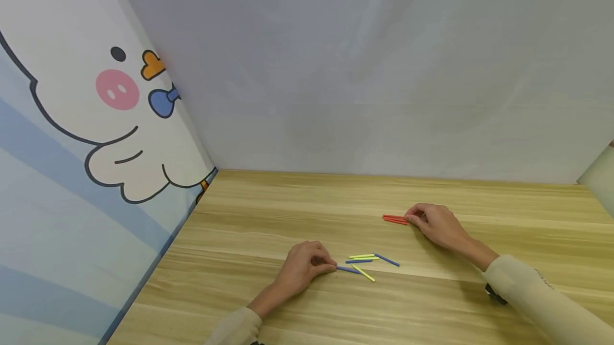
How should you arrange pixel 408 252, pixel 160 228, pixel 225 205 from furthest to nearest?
pixel 225 205 → pixel 160 228 → pixel 408 252

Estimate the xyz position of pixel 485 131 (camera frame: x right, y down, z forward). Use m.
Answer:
(0.403, -0.107, 0.565)

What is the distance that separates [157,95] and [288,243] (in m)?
0.512

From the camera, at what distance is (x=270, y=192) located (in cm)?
71.1

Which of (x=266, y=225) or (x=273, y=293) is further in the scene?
(x=266, y=225)

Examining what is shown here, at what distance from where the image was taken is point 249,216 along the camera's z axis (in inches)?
26.20

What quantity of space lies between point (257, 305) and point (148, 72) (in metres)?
0.598

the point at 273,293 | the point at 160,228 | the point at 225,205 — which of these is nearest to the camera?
the point at 273,293

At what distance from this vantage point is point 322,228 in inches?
24.06

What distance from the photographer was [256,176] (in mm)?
769

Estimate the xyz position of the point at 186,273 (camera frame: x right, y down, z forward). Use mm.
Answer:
(-282, 252, 554)

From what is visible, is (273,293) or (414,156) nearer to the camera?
(273,293)

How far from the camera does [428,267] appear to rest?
50.8cm

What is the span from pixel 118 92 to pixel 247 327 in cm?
55.3

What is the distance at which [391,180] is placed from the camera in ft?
2.246

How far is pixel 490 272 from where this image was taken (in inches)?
15.61

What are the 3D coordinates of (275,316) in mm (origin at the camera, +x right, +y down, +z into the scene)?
(-68, 303, 467)

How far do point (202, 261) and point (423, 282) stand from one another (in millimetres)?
485

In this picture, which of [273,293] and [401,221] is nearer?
[273,293]

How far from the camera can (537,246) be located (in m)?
0.505

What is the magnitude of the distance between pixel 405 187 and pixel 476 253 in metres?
0.254

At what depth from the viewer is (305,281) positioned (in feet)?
1.504

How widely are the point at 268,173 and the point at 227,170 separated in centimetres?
15.0
